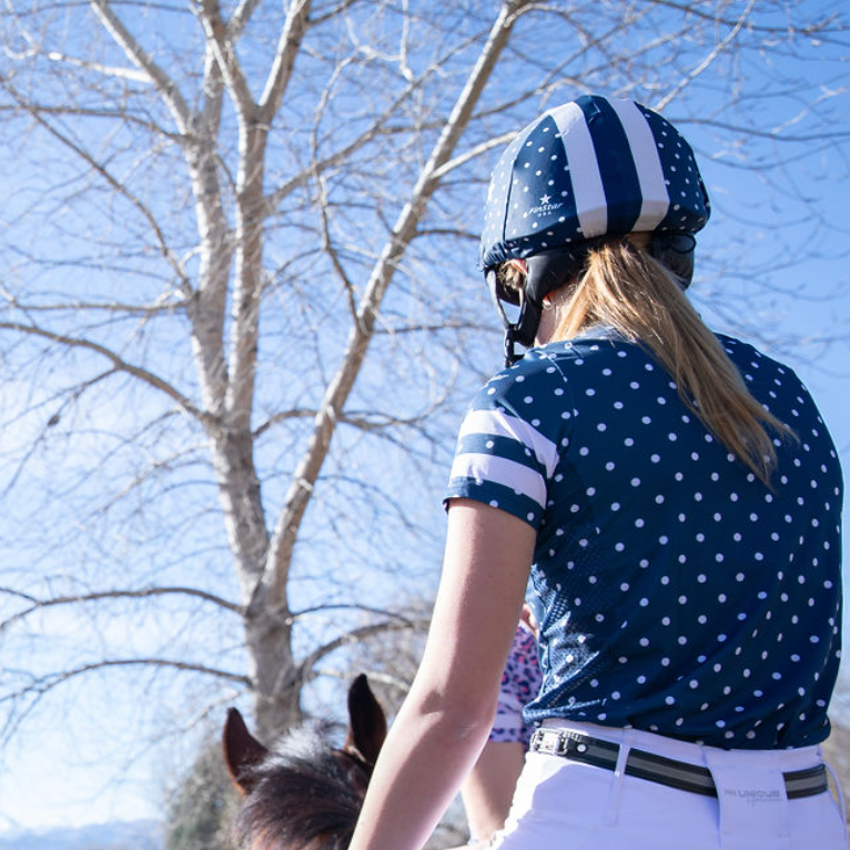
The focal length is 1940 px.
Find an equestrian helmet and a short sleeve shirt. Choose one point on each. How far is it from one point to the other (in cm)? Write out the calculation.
Equestrian helmet: pixel (589, 199), depth: about 208.3 cm
Short sleeve shirt: pixel (667, 543), depth: about 194.8 cm
Gap in the image plane: about 38.4 cm
Depth gap = 208.3 - 194.8 = 13.5 cm
Straight-line distance = sqrt(gap in the image plane^2 + depth gap^2) = sqrt(38.4^2 + 13.5^2) = 40.7 cm
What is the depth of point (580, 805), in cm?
192.4
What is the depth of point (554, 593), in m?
2.009
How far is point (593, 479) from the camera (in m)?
1.945
